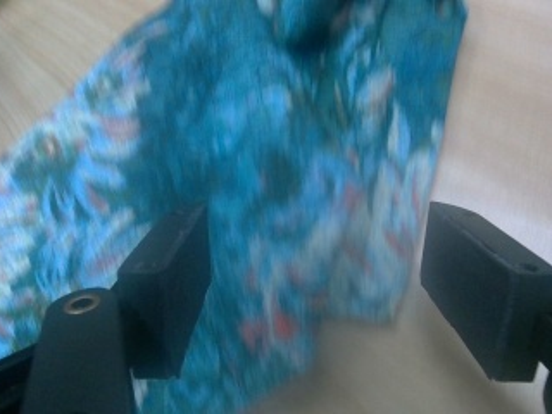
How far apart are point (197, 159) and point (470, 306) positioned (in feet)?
0.40

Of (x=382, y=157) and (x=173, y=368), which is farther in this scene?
(x=382, y=157)

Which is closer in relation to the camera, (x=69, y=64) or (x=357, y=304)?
(x=357, y=304)

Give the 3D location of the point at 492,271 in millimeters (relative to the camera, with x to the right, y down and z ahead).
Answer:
(42, 12, 71)

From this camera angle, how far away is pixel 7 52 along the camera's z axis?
0.31 metres

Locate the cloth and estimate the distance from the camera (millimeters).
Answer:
(290, 173), 154 millimeters

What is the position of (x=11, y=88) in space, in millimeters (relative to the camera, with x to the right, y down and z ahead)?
(-200, -90, 286)

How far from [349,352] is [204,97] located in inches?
4.93

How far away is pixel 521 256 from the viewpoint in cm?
7.0

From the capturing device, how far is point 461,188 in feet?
0.43

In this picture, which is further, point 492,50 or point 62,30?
point 62,30

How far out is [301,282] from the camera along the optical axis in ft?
0.46

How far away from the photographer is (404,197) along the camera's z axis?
0.445 feet

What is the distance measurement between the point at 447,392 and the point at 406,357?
0.57 inches

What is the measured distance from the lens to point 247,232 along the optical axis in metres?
0.15

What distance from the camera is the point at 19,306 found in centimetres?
16.3

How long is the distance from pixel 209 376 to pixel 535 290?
10.9 centimetres

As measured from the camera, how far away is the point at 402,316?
4.81 inches
